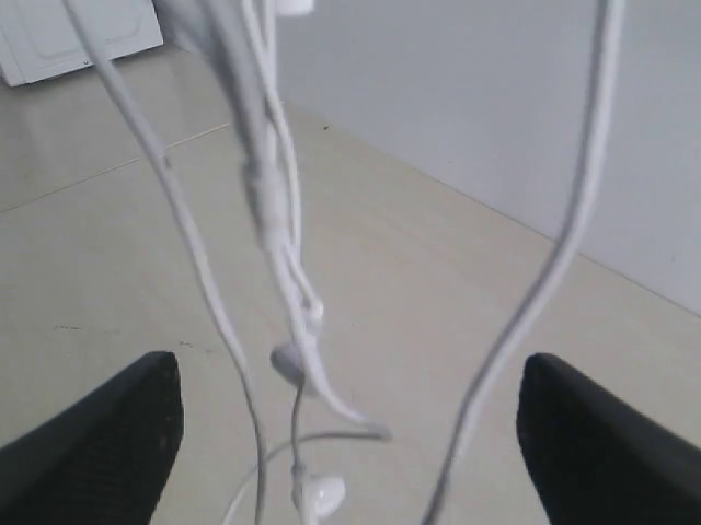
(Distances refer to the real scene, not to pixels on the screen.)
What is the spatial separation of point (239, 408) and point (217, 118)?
0.53m

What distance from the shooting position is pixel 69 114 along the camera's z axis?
0.89m

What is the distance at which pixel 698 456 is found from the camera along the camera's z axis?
0.08 m

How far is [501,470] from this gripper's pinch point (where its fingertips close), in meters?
0.32

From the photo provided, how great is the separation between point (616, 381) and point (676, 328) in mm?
84

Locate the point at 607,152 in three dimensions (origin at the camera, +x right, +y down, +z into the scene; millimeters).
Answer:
(221, -76, 465)

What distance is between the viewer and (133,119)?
858 millimetres

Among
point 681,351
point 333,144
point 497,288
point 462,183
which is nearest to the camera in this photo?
point 681,351

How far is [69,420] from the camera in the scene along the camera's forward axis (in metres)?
0.09

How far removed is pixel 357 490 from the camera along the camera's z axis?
381mm

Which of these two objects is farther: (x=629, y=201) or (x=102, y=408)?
(x=629, y=201)

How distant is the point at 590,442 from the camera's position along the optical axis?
0.296 ft

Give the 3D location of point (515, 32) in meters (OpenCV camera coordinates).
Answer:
(0.148, -0.186, 0.484)

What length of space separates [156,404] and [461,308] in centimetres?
42.5

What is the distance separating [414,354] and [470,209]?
0.709ft

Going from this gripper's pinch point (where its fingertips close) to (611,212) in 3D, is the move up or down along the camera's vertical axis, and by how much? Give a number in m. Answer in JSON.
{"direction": "up", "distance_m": 0.057}

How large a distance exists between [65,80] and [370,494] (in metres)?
0.95

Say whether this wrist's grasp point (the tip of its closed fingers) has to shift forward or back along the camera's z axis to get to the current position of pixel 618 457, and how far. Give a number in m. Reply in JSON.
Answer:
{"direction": "back", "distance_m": 0.038}

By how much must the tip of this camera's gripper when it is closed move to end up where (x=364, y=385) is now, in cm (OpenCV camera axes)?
(1.3, 8.8, 32.6)

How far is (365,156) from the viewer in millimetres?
716

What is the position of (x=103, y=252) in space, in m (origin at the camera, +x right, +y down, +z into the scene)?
(-0.273, 0.013, 0.604)

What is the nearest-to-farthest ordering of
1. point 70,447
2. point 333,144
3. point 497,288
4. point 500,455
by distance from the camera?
point 70,447 < point 500,455 < point 497,288 < point 333,144

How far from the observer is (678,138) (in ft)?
1.35

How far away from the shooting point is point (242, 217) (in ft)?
2.09

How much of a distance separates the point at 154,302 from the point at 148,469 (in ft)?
1.51

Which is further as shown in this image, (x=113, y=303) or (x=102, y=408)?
(x=113, y=303)

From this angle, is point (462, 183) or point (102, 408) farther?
point (462, 183)
